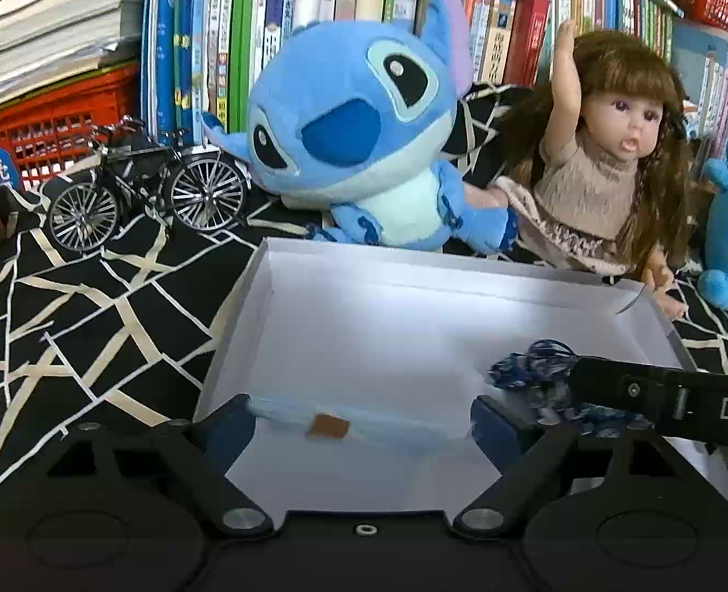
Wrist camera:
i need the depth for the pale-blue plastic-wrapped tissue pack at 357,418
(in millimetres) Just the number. 199
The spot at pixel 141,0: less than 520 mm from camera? Yep.
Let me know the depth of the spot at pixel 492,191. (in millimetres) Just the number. 340
